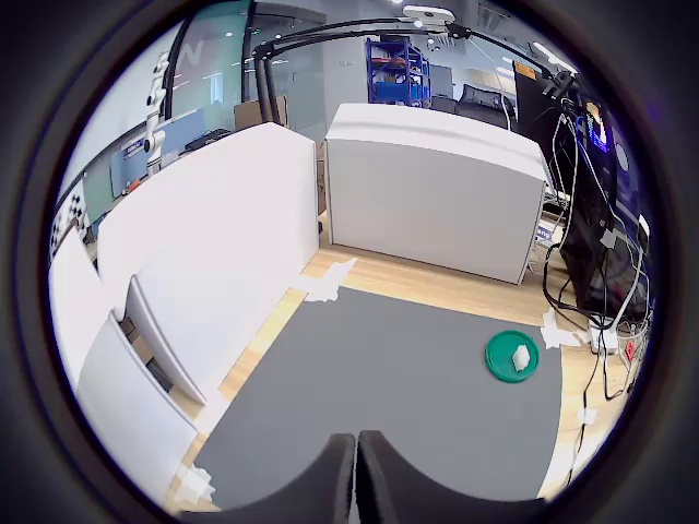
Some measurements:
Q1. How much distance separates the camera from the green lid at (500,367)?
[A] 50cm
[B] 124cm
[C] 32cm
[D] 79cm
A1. C

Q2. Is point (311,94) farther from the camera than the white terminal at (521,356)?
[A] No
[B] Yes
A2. B

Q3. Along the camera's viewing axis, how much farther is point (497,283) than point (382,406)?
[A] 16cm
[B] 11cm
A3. A

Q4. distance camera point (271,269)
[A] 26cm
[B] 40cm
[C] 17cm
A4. B

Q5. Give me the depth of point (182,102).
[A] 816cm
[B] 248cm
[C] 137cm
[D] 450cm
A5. B

